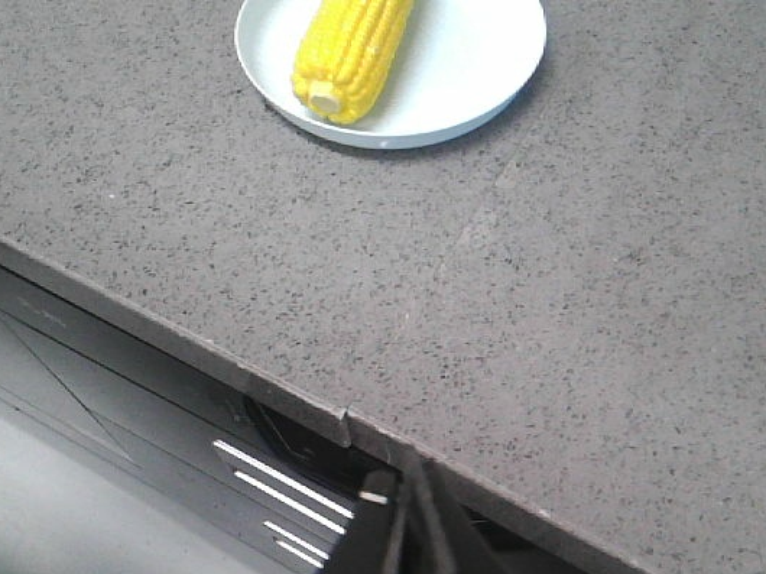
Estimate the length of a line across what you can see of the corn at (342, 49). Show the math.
Real size ≈ 4.9 cm
Opposite edges: (304, 36), (390, 67)
Size in the image = √((390 − 304)² + (67 − 36)²) = 91 px
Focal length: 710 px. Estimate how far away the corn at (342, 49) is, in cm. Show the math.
Depth = focal length × real size / size in the image = 710 × 4.9 / 91 = 38.2 cm
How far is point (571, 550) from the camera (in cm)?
30.6
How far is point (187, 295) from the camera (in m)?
0.354
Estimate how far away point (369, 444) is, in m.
0.341
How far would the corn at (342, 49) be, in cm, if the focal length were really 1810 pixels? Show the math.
Depth = focal length × real size / size in the image = 1810 × 4.9 / 91 = 97.5 cm
